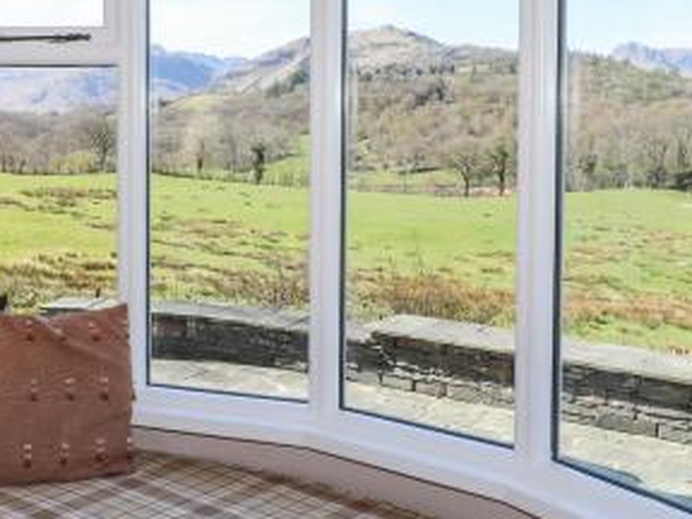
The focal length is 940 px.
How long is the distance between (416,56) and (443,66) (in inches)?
3.1

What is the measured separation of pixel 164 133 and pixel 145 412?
0.79 m

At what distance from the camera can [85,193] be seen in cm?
270

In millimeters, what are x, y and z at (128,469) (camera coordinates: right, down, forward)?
(-564, 534, 2434)

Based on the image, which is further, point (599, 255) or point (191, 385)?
point (191, 385)

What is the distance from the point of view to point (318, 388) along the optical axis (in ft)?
8.28

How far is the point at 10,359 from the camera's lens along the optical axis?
2331mm

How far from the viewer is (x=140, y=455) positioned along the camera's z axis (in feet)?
8.44

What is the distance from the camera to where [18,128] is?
267cm

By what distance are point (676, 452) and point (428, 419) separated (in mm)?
630

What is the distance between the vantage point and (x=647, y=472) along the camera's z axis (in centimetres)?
199

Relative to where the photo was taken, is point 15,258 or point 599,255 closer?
point 599,255

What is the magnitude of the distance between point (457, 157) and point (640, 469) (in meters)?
0.79

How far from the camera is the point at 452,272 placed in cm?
231

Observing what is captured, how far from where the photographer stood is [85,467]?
237cm

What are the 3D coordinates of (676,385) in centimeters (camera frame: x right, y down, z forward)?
(64, 24, 193)

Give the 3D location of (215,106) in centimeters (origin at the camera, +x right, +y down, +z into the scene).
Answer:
(-37, -43, 259)

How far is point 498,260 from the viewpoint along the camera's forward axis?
2213 mm

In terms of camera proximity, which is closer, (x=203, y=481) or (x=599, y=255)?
(x=599, y=255)

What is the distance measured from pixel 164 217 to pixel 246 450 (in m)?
0.69

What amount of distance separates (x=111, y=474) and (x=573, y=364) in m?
1.17
